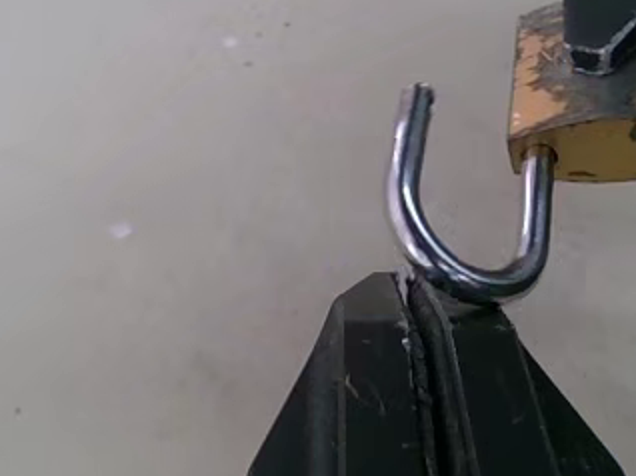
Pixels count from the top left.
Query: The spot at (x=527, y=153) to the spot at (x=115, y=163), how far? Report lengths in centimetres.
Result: about 15 centimetres
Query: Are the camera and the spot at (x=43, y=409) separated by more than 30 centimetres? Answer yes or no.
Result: no
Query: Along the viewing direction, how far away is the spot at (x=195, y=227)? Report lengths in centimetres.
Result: about 21 centimetres
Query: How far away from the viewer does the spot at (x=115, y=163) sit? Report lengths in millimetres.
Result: about 222 millimetres
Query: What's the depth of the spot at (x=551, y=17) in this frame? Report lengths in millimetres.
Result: about 98 millimetres
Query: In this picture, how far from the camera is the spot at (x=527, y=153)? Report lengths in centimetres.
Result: about 9 centimetres
